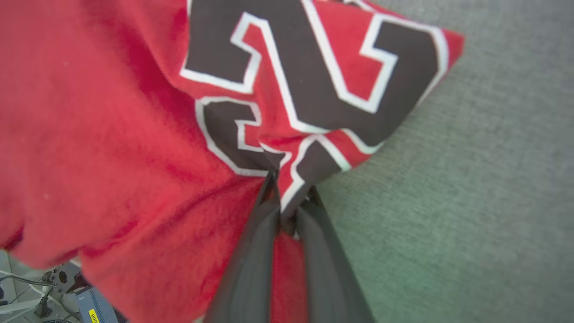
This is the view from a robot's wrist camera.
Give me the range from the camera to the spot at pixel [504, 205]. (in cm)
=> 6.8 cm
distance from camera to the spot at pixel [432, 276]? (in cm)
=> 7.7 cm
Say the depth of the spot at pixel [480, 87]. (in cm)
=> 6.6 cm
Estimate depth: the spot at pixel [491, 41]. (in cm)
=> 6.4 cm
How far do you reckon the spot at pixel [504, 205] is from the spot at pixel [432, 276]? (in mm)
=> 34 mm
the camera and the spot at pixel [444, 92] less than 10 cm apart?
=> yes
